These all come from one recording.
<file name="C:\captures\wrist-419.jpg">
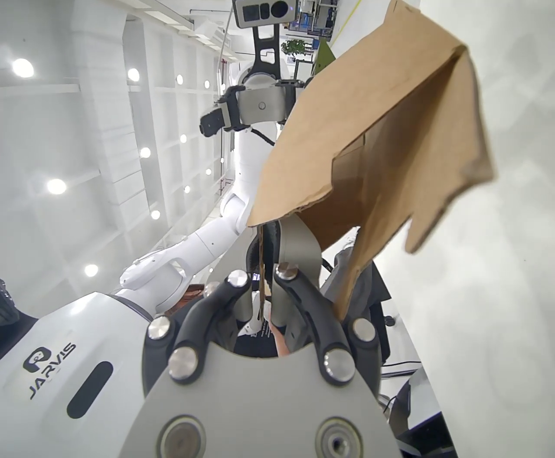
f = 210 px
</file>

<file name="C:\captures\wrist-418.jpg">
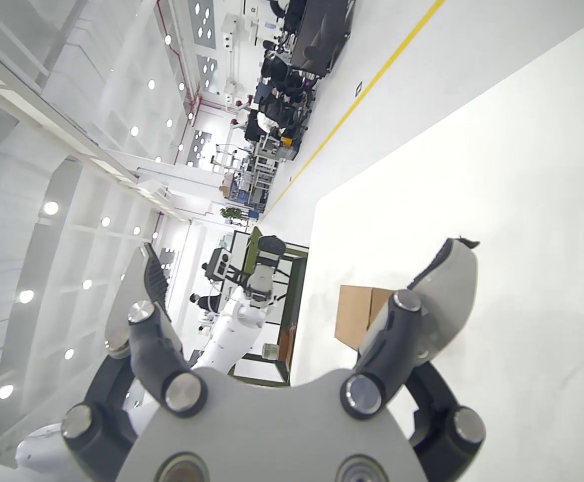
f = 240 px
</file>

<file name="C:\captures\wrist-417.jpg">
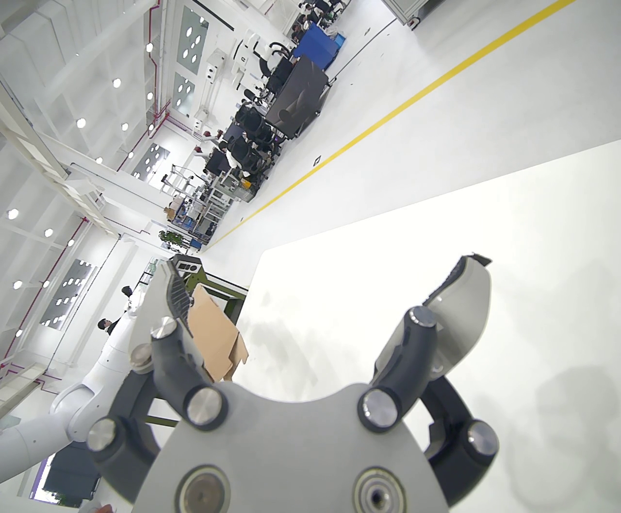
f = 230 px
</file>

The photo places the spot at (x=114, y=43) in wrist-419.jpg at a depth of 3.1 m.
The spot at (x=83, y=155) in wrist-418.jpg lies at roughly 3.6 m from the camera.
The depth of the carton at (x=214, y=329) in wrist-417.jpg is 0.4 m.
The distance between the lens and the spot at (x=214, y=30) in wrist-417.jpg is 4.4 m.
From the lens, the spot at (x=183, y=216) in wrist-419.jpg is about 5.2 m away.
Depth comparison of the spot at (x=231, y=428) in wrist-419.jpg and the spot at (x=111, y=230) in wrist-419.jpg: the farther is the spot at (x=111, y=230) in wrist-419.jpg.
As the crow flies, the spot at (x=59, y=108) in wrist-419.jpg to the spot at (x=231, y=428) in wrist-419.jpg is 4.5 m.
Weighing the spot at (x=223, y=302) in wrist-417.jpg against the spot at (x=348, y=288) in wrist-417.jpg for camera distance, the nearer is the spot at (x=348, y=288) in wrist-417.jpg.
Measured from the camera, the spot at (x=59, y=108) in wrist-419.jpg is 2.7 m away.
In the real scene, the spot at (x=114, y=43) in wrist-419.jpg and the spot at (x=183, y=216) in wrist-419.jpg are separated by 3.6 m, point to point.
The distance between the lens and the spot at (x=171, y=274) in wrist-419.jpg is 0.5 m.
